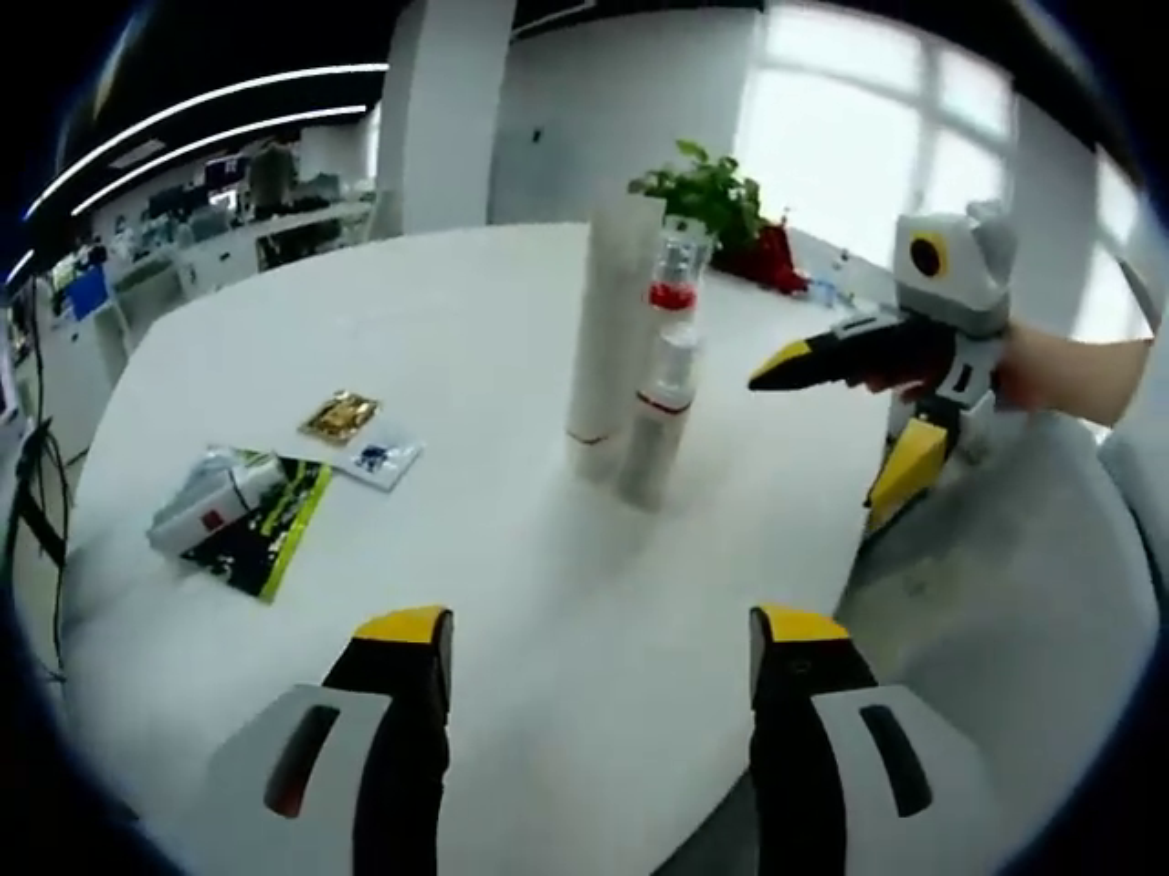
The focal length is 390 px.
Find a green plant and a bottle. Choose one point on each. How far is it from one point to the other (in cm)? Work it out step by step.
Green plant: at (707, 192), depth ≈ 80.0 cm
Bottle: at (663, 400), depth ≈ 21.0 cm
Difference across the image ≈ 63.7 cm
Depth difference = 80.0 - 21.0 = 59.0 cm
Distance = sqrt(difference across the image^2 + depth difference^2) = sqrt(63.7^2 + 59.0^2) = 86.8 cm
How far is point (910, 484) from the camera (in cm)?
13.4
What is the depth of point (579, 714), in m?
0.15
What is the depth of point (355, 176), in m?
3.44
